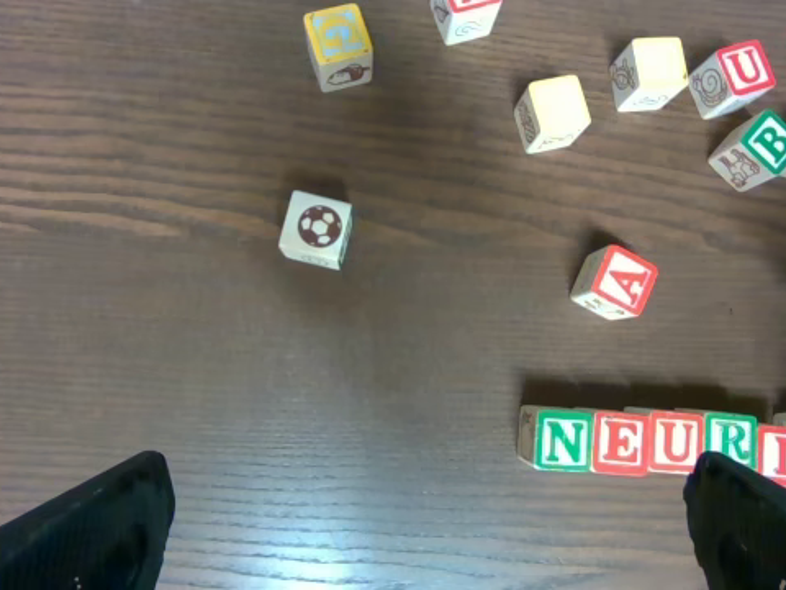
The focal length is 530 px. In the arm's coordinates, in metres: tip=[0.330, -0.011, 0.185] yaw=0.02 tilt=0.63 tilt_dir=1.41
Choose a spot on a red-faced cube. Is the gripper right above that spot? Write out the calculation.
Red-faced cube: at (614, 281)
Going straight down, the gripper lands at: (374, 417)
Offset right in the image ≈ 0.122 m
Offset up in the image ≈ 0.071 m
Image right, in the arm's axes = (cos(yaw), sin(yaw)) = (cos(0.02), sin(0.02)) = (1.000, 0.020)
Image up, in the arm's axes = (-sin(yaw), cos(yaw)) = (-0.020, 1.000)
Move = offset right × image right + offset up × image up = 0.122 × (1.000, 0.020) + 0.071 × (-0.020, 1.000) = (0.121, 0.073) m
Target = tip + move = (0.330, -0.011) + (0.121, 0.073) = (0.451, 0.062) m
Length of the move = √(0.121² + 0.073²) = 0.141 m
Lined up (within 0.02 m)? 0.141 ≥ 0.02, so no
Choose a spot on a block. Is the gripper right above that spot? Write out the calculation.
Block: at (647, 68)
Going straight down, the gripper lands at: (374, 417)
Offset right in the image ≈ 0.147 m
Offset up in the image ≈ 0.194 m
Image right, in the arm's axes = (cos(yaw), sin(yaw)) = (cos(0.02), sin(0.02)) = (1.000, 0.020)
Image up, in the arm's axes = (-sin(yaw), cos(yaw)) = (-0.020, 1.000)
Move = offset right × image right + offset up × image up = 0.147 × (1.000, 0.020) + 0.194 × (-0.020, 1.000) = (0.143, 0.197) m
Target = tip + move = (0.330, -0.011) + (0.143, 0.197) = (0.473, 0.186) m
Length of the move = √(0.143² + 0.197²) = 0.243 m
Lined up (within 0.02 m)? 0.243 ≥ 0.02, so no
